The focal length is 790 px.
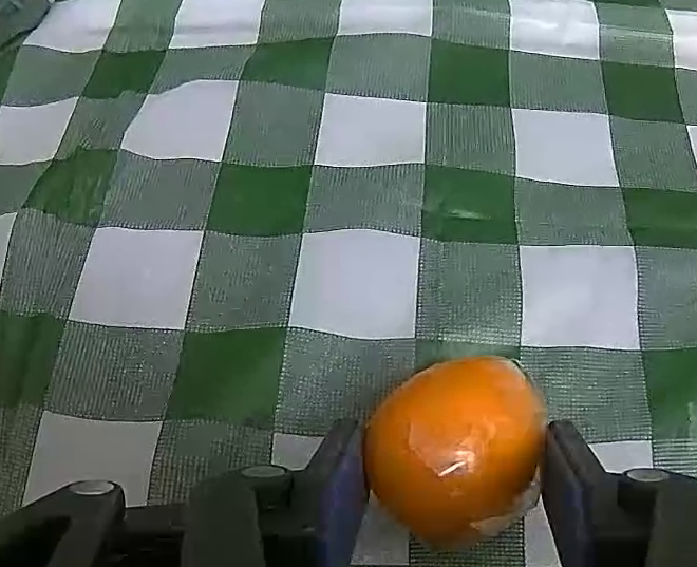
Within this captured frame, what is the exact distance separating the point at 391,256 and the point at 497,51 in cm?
9.3

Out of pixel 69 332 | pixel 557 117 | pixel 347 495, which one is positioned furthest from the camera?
pixel 557 117

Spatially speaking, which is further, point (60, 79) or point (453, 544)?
point (60, 79)

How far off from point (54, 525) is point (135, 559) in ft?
0.041

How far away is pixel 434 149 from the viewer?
23.1 centimetres

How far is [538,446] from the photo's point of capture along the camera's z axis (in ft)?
0.454

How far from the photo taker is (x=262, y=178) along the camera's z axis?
0.225m

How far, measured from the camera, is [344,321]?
7.82 inches

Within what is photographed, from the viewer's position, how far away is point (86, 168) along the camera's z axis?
226 mm

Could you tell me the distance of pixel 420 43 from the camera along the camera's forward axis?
256 mm

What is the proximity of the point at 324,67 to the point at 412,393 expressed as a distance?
0.464ft

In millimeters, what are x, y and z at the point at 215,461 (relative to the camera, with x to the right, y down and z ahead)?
(-32, 42, 179)

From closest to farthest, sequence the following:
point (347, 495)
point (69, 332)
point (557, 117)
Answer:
point (347, 495) < point (69, 332) < point (557, 117)

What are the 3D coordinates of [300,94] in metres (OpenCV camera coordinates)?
(-0.016, -0.059, 0.243)

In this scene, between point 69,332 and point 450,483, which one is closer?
point 450,483

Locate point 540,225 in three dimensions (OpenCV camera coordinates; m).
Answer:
(0.054, -0.016, 0.216)

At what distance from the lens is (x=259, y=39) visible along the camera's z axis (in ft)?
0.857

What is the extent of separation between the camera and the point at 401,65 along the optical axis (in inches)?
9.88

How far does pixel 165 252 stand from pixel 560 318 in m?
0.107

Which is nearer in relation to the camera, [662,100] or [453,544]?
[453,544]

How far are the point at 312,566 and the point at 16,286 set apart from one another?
0.138 m

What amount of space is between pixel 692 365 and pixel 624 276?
0.032m

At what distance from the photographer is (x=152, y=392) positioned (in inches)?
7.41
